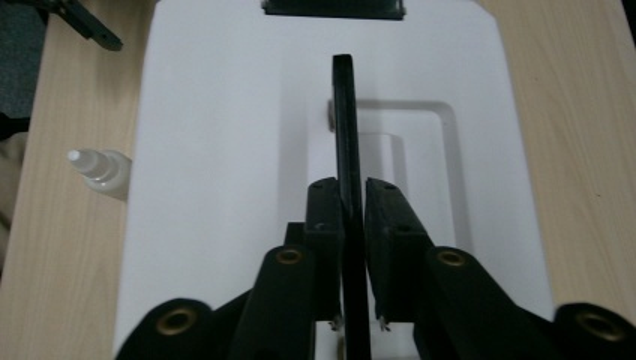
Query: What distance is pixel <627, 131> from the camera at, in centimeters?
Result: 33 centimeters
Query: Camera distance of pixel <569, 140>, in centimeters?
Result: 32 centimeters
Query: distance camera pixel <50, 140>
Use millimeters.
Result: 274 millimeters
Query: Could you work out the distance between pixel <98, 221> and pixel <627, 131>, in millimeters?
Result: 509 millimeters
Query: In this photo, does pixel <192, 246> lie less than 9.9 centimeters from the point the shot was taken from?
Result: no
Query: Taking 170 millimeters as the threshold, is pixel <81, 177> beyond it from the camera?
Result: yes
